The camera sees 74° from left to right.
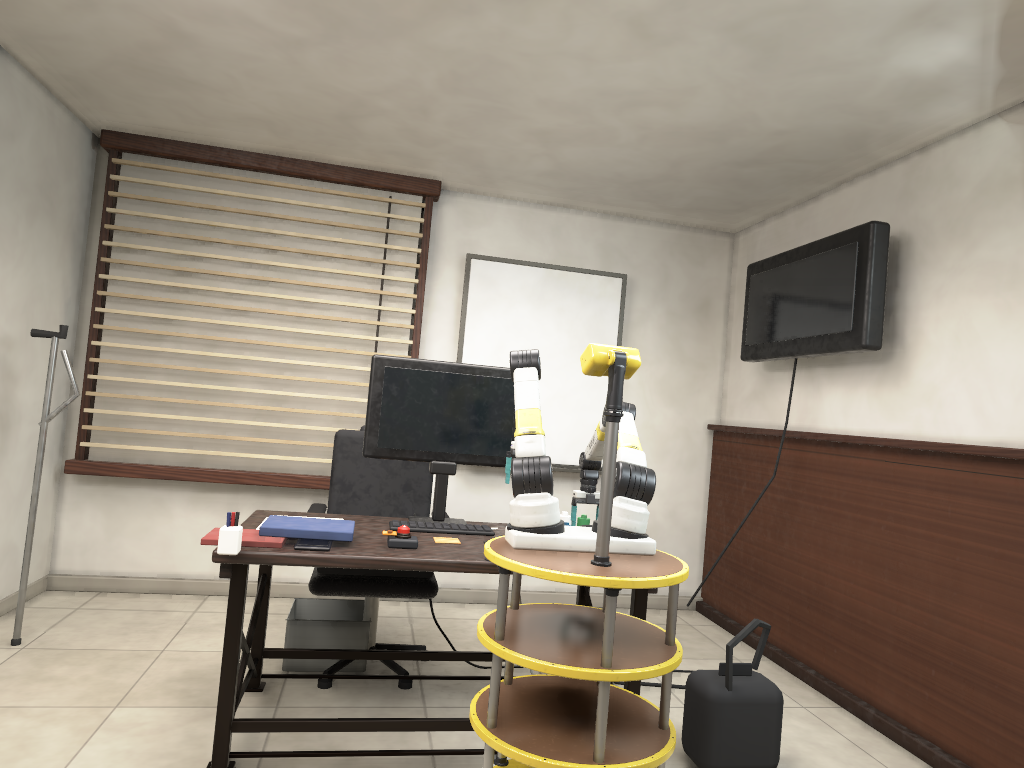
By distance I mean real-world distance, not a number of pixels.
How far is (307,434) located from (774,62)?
10.399ft

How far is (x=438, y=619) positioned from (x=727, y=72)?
3249mm

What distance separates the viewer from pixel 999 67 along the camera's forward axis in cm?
250.2

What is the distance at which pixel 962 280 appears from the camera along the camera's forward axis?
2.935 m

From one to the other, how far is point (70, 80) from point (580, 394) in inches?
129.49

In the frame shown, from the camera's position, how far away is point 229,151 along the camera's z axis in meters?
4.078

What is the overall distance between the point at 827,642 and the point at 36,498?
12.891ft

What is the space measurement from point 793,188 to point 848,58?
143.7 cm

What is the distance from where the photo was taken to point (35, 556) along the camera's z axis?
3805mm

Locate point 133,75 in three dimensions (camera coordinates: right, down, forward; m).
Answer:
(-1.785, -1.455, 3.205)

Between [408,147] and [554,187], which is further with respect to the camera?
[554,187]

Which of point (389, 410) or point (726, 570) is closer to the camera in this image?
point (389, 410)

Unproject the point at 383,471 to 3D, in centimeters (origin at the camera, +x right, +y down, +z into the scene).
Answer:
(-66.8, 45.5, 353.5)

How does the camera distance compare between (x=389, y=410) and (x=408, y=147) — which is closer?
(x=389, y=410)

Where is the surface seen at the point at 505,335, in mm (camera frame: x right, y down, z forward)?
(-43, -319, 4473)

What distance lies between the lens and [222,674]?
2255mm

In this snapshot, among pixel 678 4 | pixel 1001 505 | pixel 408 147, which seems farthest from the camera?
pixel 408 147

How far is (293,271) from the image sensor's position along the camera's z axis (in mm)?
4195

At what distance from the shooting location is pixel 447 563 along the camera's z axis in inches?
92.75

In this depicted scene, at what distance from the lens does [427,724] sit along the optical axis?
7.866 feet

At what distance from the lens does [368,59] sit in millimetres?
2856

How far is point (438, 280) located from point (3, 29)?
8.054 feet

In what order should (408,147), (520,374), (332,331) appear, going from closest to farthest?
(520,374) < (408,147) < (332,331)
